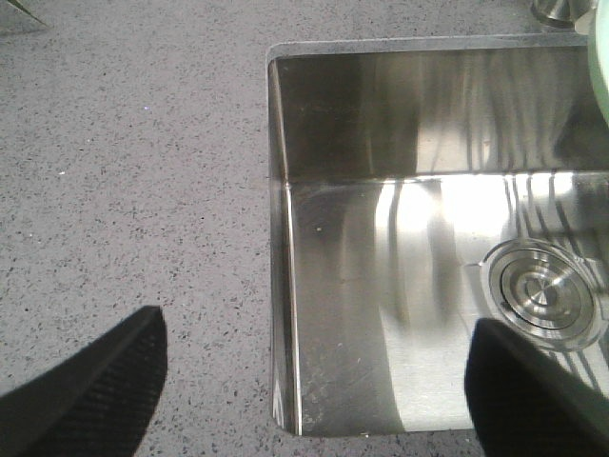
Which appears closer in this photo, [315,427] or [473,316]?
[315,427]

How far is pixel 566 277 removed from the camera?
0.542m

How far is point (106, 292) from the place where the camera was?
0.296 meters

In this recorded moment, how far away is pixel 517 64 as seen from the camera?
46.5 centimetres

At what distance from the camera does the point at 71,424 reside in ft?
0.238

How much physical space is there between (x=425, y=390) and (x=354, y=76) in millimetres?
318

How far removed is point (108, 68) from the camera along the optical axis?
0.422 meters

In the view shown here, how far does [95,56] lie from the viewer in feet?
1.415

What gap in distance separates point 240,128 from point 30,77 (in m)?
0.197

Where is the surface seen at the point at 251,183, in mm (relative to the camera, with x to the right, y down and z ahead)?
(-31, -19, 346)

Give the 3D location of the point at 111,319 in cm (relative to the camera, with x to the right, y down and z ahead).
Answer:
(-11.1, 6.8, 28.7)

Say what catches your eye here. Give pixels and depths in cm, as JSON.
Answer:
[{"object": "plate", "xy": [601, 57], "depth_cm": 25.8}]

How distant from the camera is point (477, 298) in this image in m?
0.481

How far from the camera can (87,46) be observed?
44.0 centimetres

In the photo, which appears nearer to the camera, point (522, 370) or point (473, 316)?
point (522, 370)

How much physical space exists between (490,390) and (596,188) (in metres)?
0.621

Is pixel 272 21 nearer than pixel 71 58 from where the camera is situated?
No

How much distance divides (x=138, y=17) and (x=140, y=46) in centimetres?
4.6
